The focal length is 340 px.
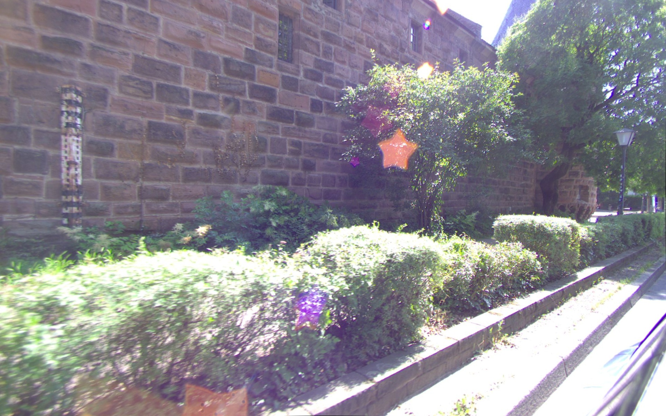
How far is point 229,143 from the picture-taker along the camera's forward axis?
847 centimetres

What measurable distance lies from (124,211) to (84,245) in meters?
1.17

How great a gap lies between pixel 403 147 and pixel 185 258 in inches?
222

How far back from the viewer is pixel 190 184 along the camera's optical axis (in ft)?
26.0

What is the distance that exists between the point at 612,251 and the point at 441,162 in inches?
204

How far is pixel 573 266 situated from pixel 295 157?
6.89 m

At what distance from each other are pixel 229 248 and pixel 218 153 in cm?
251

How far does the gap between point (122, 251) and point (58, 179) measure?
1.92m

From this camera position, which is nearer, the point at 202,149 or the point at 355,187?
the point at 202,149

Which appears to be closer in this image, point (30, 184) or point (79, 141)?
point (30, 184)

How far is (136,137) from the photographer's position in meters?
7.12

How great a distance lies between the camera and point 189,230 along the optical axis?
22.7ft

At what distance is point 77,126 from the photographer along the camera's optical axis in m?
6.38

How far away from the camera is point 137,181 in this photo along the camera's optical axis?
23.6ft

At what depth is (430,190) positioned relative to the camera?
1081 centimetres

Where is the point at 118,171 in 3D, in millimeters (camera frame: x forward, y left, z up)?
(6937, 4225, 634)

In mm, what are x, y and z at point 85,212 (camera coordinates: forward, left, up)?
(6595, 4664, -159)

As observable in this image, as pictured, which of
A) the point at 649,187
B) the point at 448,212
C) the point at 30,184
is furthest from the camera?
the point at 649,187

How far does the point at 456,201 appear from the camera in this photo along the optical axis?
16.2 meters

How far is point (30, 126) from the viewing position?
6.04 metres

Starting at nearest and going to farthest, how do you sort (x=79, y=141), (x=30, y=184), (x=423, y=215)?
(x=30, y=184) → (x=79, y=141) → (x=423, y=215)

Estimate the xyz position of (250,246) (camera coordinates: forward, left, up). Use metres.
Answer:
(7.24, 1.63, -0.86)

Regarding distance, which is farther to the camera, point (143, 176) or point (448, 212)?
point (448, 212)
